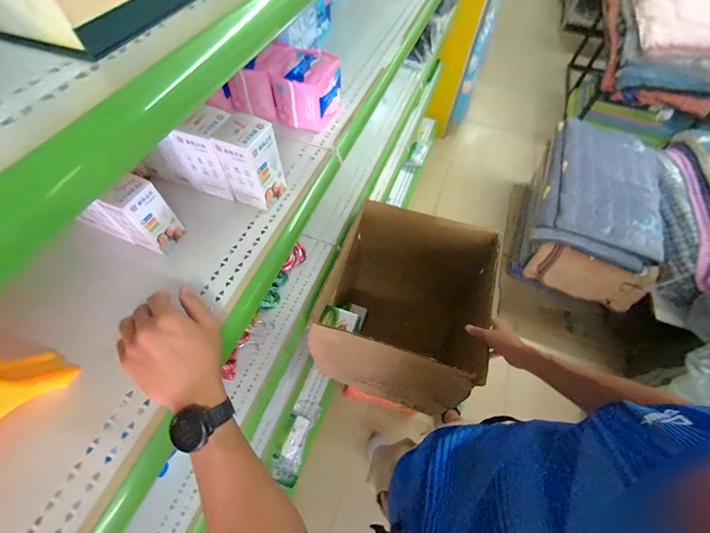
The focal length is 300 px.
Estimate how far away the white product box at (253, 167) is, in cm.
46.3
